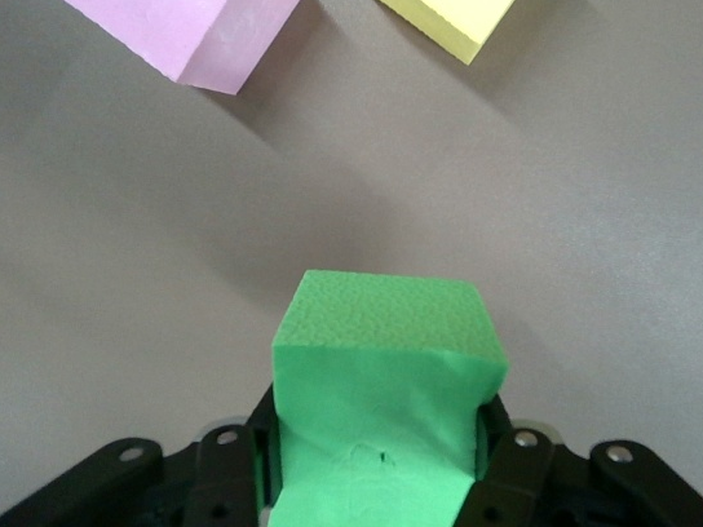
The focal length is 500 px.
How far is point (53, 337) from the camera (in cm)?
27.0
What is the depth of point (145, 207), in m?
0.256
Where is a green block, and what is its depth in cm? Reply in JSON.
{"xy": [388, 362], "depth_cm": 12.3}
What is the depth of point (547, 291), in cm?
25.5
